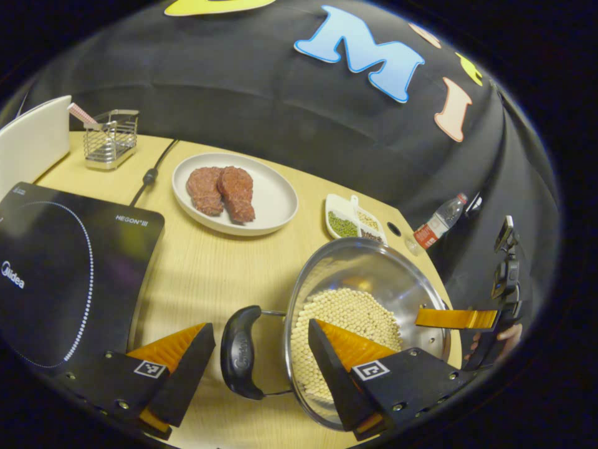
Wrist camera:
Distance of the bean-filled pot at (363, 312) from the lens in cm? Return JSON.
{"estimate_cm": 24.8}
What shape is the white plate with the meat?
The white plate is oval.
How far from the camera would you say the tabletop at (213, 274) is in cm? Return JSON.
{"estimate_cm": 19.5}
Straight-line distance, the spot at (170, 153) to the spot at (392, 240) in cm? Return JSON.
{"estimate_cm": 58.7}
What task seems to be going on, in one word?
Cooking
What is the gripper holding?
The gripper's jaws are open and don't appear to be holding anything.
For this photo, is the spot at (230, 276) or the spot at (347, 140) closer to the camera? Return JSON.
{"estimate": "spot at (230, 276)"}
